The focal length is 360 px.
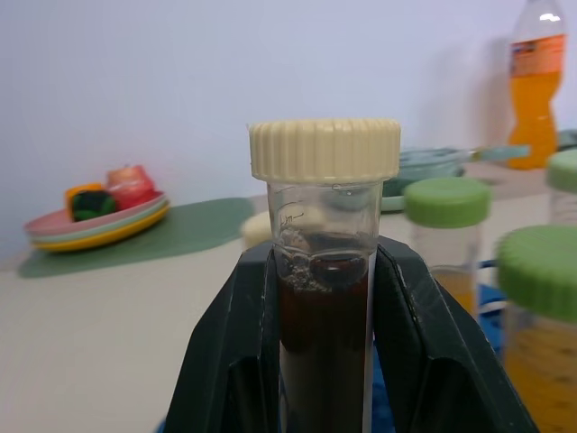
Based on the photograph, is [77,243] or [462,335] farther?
[77,243]

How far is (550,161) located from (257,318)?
165 mm

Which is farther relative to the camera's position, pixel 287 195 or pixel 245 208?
pixel 245 208

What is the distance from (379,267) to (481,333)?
0.025m

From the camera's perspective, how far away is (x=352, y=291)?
3.09 inches

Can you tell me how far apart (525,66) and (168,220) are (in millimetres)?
561

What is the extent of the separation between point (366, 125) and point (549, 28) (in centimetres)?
57.4

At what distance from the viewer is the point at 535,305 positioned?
0.088 metres

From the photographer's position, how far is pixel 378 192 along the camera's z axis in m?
0.076

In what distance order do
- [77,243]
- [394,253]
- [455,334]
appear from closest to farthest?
[455,334] < [394,253] < [77,243]

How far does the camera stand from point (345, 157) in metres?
0.067

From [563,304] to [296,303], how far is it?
63 mm

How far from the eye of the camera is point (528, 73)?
482mm

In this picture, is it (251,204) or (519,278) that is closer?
(519,278)

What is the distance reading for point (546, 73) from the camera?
476 millimetres

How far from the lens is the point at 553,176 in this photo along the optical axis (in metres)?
0.158

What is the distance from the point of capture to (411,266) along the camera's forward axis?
7.6cm

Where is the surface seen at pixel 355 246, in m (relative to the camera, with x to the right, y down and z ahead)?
(0.014, 0.006, 0.076)

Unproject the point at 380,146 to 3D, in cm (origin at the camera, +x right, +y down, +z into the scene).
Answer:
(1.8, -1.4, 6.9)

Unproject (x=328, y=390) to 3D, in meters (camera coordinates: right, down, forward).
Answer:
(0.009, 0.041, 0.084)

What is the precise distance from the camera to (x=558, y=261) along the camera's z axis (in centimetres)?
8.8

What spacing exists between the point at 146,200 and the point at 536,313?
555 millimetres

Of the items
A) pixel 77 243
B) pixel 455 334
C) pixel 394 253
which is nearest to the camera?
pixel 455 334
